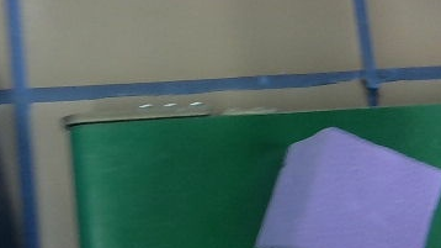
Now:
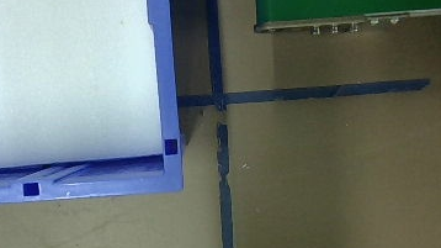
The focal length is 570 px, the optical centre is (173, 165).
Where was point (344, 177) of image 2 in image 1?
out of view
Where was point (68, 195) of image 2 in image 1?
out of view
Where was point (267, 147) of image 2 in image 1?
out of view
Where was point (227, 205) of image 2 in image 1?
out of view
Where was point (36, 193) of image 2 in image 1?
out of view
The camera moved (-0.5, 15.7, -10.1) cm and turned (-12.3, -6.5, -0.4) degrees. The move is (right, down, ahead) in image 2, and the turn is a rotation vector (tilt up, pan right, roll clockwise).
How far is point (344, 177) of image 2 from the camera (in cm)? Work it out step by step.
Same point in image 1: out of view, so can't triangulate
Estimated depth: about 50.7 cm
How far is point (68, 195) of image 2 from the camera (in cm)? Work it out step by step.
Same point in image 1: out of view, so can't triangulate
Estimated depth: about 38.0 cm
